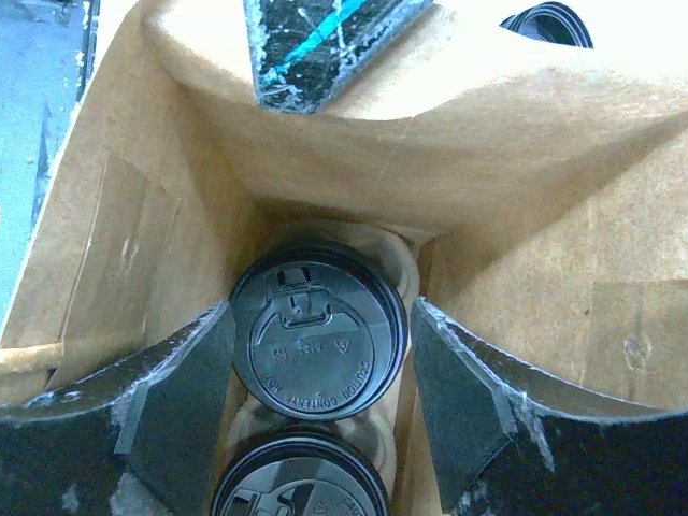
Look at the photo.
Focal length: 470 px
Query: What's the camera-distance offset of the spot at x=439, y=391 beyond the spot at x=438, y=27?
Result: ~1.0 inches
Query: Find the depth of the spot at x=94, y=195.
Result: ~3.5 inches
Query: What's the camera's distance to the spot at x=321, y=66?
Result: ~3.2 inches
